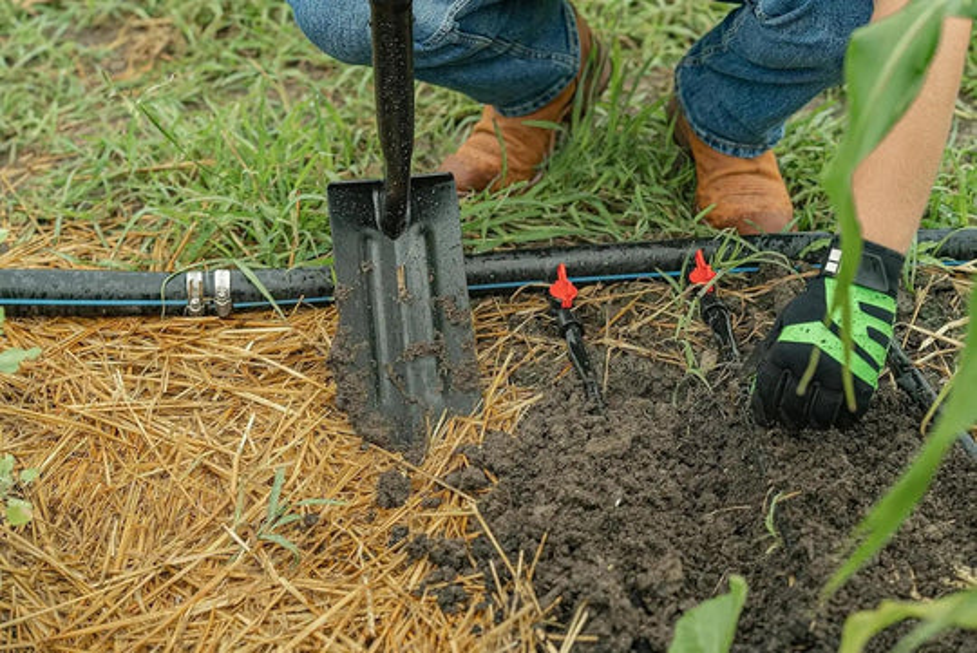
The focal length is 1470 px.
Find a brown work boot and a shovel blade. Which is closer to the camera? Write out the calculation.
Brown work boot: pixel (521, 140), depth ≈ 141.5 cm
Shovel blade: pixel (400, 315), depth ≈ 121.8 cm
Comparison: 121.8 < 141.5
Closer to the camera: shovel blade
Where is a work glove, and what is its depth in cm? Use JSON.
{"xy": [829, 346], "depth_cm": 107.3}
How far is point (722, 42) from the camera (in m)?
1.321
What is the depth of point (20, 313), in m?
1.268
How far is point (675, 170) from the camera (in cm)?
144.4
